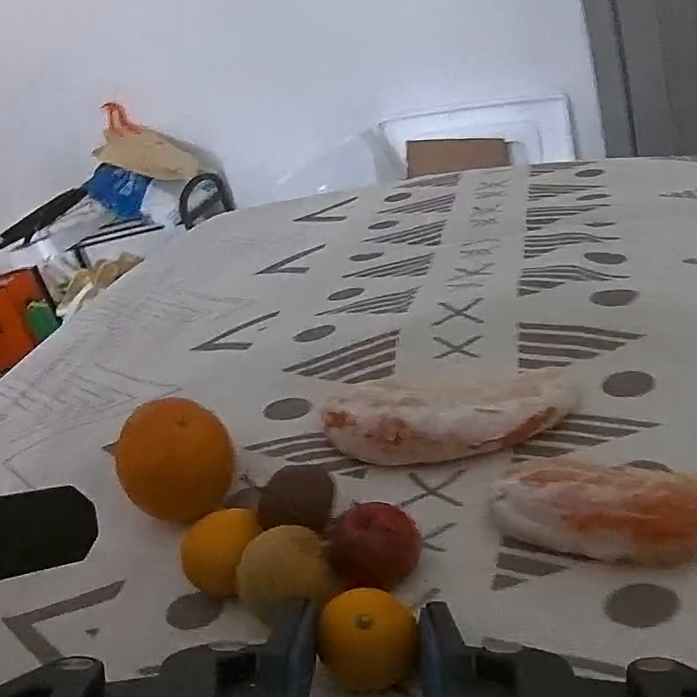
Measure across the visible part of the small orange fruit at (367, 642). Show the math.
Real span: about 2.0 cm
Edge pixels: (367, 588), (367, 694)
Apparent span = 694 - 588 = 106 px
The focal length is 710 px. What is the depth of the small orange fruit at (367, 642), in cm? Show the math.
Distance = focal length * real span / apparent span = 710 * 2.0 / 106 = 13.4 cm
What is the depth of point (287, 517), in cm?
19.8
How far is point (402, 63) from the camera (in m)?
1.480
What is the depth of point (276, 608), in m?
0.174
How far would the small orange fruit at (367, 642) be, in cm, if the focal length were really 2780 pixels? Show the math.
Distance = focal length * real span / apparent span = 2780 * 2.0 / 106 = 52.5 cm
